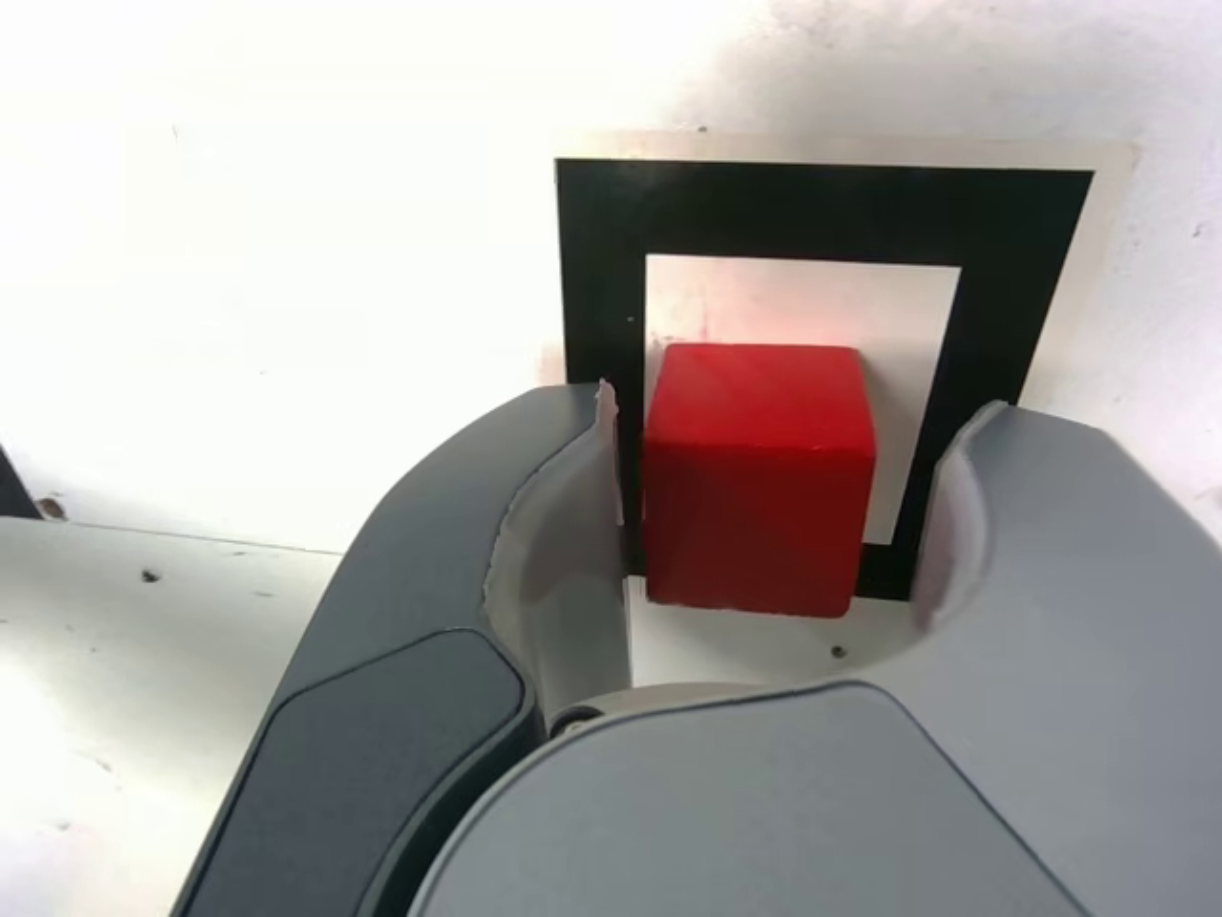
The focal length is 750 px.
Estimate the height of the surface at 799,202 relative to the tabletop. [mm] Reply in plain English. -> It's 0 millimeters up.
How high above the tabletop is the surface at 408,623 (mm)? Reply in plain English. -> Its height is 99 millimeters.
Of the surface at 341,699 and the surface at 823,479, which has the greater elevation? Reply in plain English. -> It's the surface at 341,699.
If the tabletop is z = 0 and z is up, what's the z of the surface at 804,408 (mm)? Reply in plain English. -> Its height is 28 millimeters.
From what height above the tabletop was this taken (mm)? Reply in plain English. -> It's 149 millimeters up.
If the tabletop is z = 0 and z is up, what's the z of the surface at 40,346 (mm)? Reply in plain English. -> Its height is 0 millimeters.
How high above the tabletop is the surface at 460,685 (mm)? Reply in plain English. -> It's 106 millimeters up.
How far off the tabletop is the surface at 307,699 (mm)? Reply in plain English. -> Its height is 109 millimeters.
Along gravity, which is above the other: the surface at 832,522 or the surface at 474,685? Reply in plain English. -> The surface at 474,685 is higher.
